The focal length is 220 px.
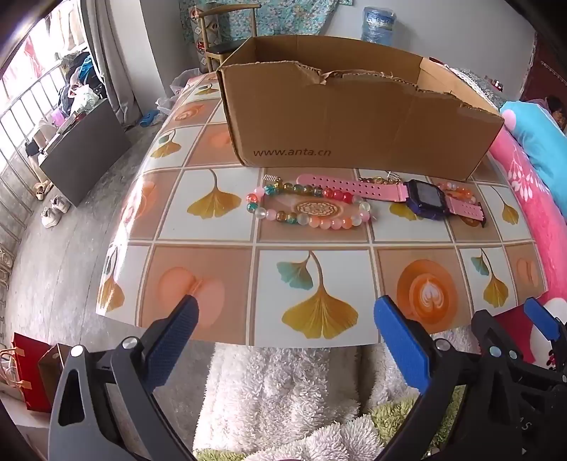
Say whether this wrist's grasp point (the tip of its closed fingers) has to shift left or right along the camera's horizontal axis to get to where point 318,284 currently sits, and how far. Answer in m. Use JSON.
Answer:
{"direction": "right", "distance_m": 0.028}

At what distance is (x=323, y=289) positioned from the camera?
6.54 inches

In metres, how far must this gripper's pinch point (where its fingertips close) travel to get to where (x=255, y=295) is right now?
0.04

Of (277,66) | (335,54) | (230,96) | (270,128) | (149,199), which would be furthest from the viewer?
(335,54)

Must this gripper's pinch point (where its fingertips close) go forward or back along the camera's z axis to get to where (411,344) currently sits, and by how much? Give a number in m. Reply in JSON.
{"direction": "back", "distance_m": 0.062}

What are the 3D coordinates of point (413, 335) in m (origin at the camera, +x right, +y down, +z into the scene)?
(0.053, 0.039, 0.071)

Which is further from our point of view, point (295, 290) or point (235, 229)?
point (235, 229)

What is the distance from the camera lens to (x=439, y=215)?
0.18 meters

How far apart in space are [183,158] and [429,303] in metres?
0.32

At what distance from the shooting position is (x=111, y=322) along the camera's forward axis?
59.4 centimetres

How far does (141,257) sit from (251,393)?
0.536ft

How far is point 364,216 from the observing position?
7.52 inches

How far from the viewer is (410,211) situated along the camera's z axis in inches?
7.94

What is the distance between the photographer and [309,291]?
16.6 centimetres

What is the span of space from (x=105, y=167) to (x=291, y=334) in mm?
1549

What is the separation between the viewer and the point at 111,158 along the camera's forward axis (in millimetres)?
1032

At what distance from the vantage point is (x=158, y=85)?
3.653 feet

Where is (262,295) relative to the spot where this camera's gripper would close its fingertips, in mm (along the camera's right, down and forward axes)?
(-16, 9, 35)

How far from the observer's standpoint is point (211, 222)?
0.655ft

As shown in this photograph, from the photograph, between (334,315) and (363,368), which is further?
(363,368)

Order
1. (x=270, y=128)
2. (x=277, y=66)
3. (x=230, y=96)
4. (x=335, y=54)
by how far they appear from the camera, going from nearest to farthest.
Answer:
1. (x=277, y=66)
2. (x=230, y=96)
3. (x=270, y=128)
4. (x=335, y=54)

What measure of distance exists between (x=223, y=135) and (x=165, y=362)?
0.927ft

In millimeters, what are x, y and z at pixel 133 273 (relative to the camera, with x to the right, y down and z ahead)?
(-145, 34, 173)

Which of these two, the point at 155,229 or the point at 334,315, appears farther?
the point at 155,229

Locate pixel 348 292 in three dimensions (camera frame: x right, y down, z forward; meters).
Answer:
(0.052, 0.043, 0.164)

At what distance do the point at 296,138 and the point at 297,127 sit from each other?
0.045ft

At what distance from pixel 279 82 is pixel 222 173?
0.403 ft
